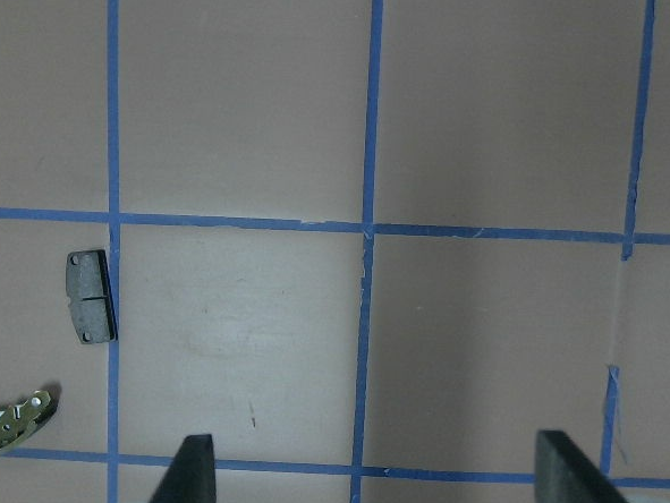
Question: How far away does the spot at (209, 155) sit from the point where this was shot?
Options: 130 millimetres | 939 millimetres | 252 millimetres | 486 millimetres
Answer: 486 millimetres

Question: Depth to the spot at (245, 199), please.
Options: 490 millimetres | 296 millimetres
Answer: 490 millimetres

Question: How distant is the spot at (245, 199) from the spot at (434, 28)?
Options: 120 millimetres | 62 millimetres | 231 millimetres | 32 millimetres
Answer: 231 millimetres

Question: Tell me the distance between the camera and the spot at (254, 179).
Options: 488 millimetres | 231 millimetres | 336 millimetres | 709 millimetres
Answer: 488 millimetres

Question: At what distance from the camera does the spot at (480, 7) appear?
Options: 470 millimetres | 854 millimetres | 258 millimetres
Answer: 470 millimetres

